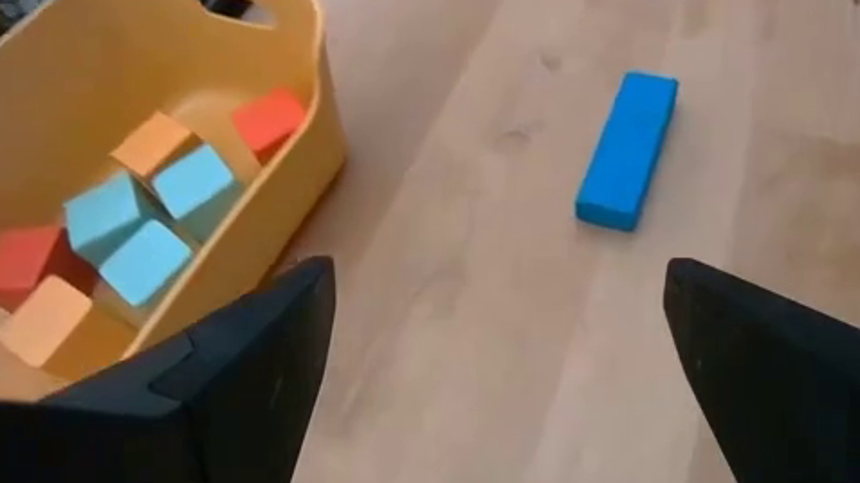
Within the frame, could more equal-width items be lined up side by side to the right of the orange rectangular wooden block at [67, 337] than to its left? Yes.
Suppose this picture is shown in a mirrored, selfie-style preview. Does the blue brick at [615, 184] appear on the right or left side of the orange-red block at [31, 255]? Left.
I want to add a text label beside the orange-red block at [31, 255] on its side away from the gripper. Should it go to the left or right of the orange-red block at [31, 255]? Left.
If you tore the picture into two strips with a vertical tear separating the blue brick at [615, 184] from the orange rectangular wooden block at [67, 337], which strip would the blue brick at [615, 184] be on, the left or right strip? Right.
